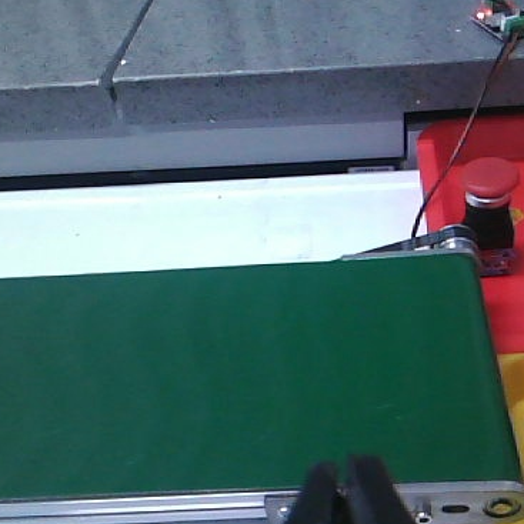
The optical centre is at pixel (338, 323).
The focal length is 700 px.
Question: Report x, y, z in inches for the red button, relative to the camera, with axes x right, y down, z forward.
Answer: (3.7, -3.5, 17.2)

